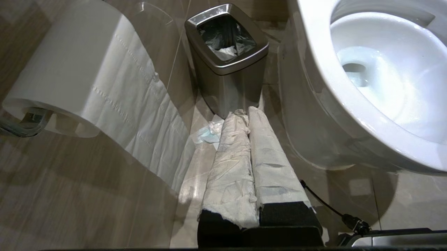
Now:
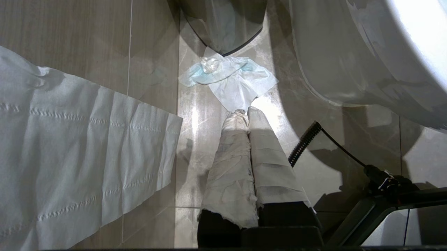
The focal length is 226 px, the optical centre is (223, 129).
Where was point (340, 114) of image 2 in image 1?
[322, 176]
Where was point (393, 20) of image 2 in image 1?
[328, 87]
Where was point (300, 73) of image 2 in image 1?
[287, 140]
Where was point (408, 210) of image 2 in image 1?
[372, 238]
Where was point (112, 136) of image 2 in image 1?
[162, 123]
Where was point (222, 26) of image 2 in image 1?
[228, 98]
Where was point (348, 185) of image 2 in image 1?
[332, 240]
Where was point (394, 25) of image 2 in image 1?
[329, 90]
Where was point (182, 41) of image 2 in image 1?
[196, 110]
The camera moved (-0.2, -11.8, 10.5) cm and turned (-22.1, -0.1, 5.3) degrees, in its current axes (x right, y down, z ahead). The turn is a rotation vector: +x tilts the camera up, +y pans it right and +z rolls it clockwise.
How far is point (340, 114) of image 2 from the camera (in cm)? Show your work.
Same point in image 1: (322, 176)
Lens distortion: small
Corrected for the turn = (322, 176) rotated by (22.1, 0.1, -5.3) degrees = (323, 78)
Disparity in y = 78 - 114 = -36 px
Pixels from centre = 78 - 129 = -51 px
Depth = (focal length × move down - pixels from centre × move ahead) / disparity = (226 × (-11.8) - (-51) × 10.5) / (-36) = (-2666.8 - (-535.5)) / (-36) = -2131.3 / (-36) = 59.2 cm
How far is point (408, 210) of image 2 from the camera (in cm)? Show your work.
Same point in image 1: (372, 238)
Lens distortion: small
Corrected for the turn = (372, 238) rotated by (22.1, 0.1, -5.3) degrees = (364, 131)
Disparity in y = 131 - 210 = -79 px
Pixels from centre = 131 - 129 = 2 px
Depth = (focal length × move down - pixels from centre × move ahead) / disparity = (226 × (-11.8) - 2 × 10.5) / (-79) = (-2666.8 - 21) / (-79) = -2687.8 / (-79) = 34.0 cm
